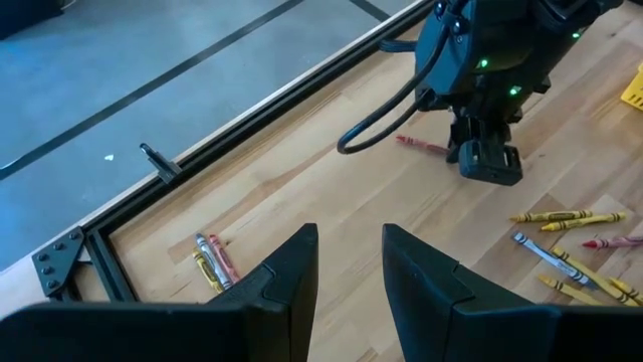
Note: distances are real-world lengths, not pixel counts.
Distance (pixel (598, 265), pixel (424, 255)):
38.7 centimeters
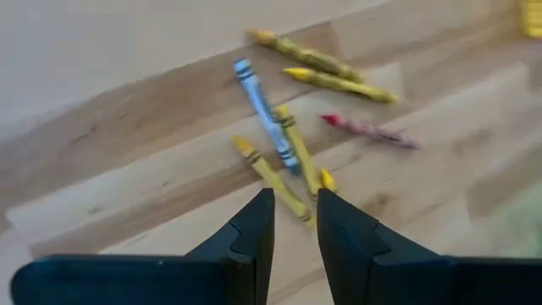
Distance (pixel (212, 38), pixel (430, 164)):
20.6 centimeters
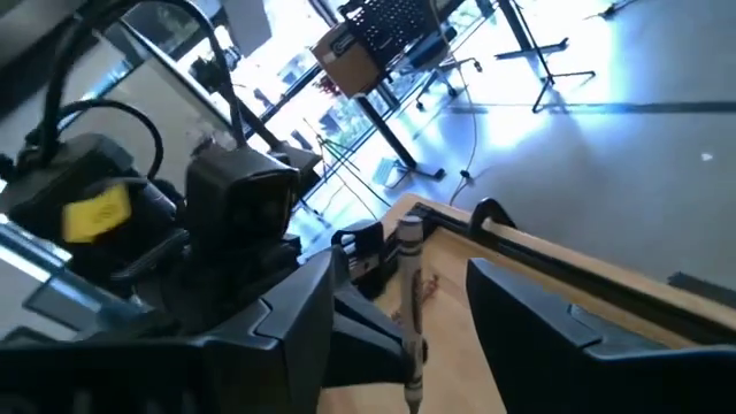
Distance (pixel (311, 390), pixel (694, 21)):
279.1 centimeters
